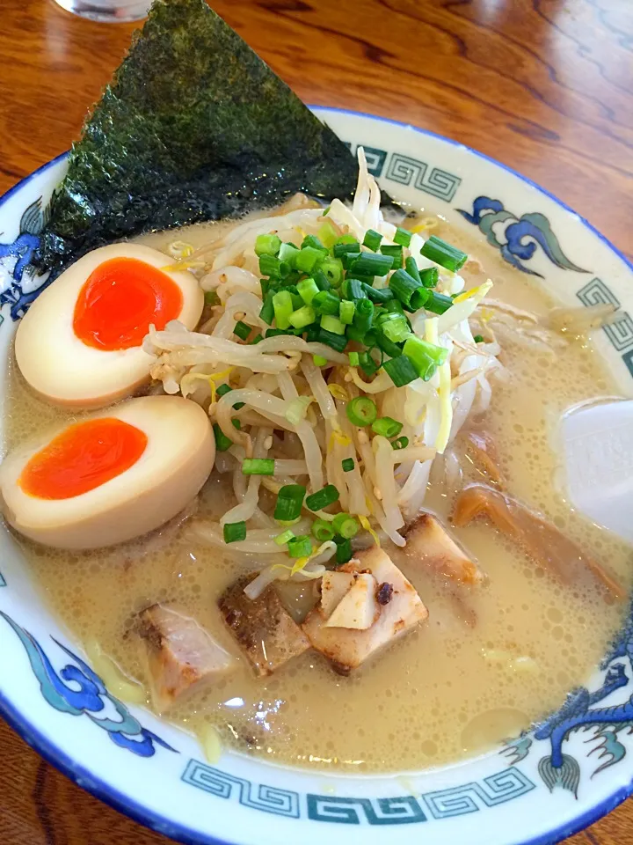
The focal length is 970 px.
Prompt: How much length does the runny orange yolk located at (x=83, y=459) have? Roughly is fine.
Response: ~0.03 meters

Prompt: How wide must the gripper open to fit around the soft boiled egg located at (x=103, y=325)? Roughly is fine.
Response: ~0.04 meters

Prompt: Let's figure out how wide the chashu pork cube located at (x=386, y=623) is. Roughly is fine.
Response: ~0.02 meters

Prompt: Calculate the distance from the soft boiled egg located at (x=103, y=325) to the runny orange yolk located at (x=83, y=459). Roughly is fine.
Response: ~0.04 meters

